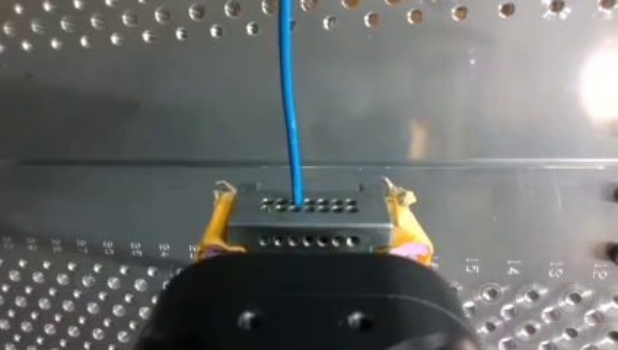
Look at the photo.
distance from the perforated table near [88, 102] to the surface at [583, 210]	295 millimeters.
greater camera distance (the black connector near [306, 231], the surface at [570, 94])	The surface at [570, 94].
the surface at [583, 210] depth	229 millimeters.
